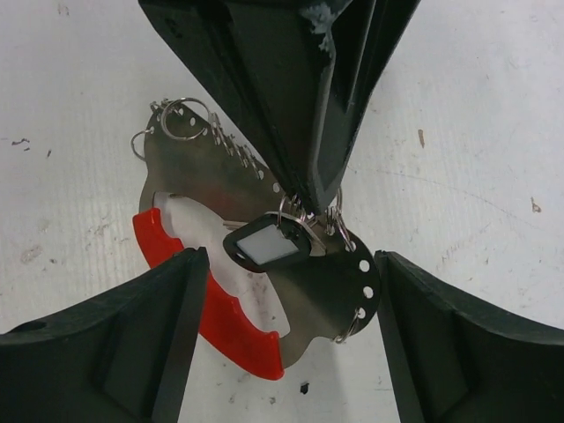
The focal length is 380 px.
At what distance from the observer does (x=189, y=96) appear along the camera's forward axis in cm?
23.0

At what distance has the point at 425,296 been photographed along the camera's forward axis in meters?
0.092

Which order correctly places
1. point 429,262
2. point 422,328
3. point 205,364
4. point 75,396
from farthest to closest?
point 429,262, point 205,364, point 422,328, point 75,396

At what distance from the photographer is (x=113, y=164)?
0.220 meters

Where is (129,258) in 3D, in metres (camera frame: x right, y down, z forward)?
(-0.084, 0.026, 0.214)

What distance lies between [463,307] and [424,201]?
166 millimetres

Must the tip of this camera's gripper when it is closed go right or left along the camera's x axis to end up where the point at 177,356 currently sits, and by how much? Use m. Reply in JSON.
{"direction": "left", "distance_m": 0.033}

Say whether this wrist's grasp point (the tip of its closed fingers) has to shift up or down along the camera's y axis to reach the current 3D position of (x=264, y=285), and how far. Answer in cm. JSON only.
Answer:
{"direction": "down", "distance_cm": 2.5}

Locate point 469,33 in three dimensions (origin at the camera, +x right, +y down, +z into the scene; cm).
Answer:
(13.1, -12.5, 26.1)

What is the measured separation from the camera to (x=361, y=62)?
0.107 metres

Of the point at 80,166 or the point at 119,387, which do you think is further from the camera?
the point at 80,166

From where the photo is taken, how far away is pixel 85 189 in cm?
21.6

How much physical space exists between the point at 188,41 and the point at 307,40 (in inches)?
1.49

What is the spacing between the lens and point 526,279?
9.58 inches

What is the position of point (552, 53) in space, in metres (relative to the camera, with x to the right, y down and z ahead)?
(0.198, -0.115, 0.268)

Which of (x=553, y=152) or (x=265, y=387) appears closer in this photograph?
(x=265, y=387)

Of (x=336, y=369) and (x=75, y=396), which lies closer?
(x=75, y=396)

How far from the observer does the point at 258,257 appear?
144 millimetres

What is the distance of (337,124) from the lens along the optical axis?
0.363 feet

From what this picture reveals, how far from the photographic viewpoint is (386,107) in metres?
0.246

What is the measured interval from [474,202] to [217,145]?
17.3 centimetres

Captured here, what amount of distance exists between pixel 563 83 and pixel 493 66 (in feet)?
0.187

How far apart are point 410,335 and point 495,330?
3.5 cm

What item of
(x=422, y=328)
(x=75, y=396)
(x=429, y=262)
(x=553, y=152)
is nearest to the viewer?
(x=75, y=396)

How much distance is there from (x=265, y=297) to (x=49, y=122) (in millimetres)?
157

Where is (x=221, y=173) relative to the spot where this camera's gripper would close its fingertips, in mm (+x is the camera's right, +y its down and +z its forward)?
(-30, -35, 25)

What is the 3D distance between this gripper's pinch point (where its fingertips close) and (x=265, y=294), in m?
0.078
